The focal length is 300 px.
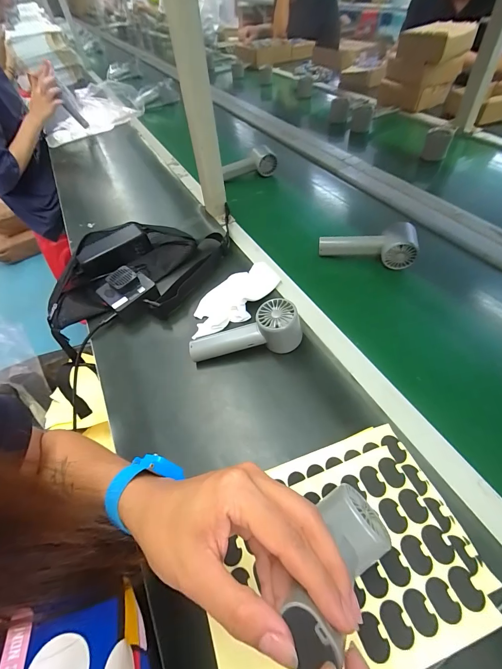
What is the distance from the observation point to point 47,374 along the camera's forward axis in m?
0.779

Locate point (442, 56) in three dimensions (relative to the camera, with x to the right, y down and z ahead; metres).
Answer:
(0.540, -0.786, 0.835)

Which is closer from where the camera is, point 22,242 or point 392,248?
point 392,248

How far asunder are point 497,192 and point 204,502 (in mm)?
1098

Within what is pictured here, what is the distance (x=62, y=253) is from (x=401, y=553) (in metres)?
1.523

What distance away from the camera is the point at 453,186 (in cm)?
84.9

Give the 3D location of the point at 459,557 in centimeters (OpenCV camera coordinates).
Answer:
(18.2, 19.4, 25.7)

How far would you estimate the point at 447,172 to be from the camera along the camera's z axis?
2.723 feet

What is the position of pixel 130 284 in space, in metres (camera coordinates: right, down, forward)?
(-0.204, -0.085, 0.500)

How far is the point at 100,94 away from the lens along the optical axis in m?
1.067

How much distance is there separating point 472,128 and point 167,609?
3.863 ft

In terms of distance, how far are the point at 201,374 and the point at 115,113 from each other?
4.087 ft

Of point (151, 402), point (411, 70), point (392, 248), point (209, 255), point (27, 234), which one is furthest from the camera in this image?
point (27, 234)

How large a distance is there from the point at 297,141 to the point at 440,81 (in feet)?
1.515

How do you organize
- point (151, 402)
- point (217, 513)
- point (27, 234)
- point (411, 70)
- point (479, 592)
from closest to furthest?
point (217, 513)
point (479, 592)
point (151, 402)
point (411, 70)
point (27, 234)

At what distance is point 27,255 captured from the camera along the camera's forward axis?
1.907 m

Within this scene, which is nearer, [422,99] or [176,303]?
[176,303]

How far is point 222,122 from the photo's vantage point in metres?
1.123

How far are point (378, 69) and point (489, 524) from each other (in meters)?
1.364

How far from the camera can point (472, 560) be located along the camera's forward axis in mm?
257

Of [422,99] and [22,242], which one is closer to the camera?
[422,99]

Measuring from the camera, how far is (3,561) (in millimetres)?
146

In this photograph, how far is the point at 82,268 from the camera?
55.4 centimetres
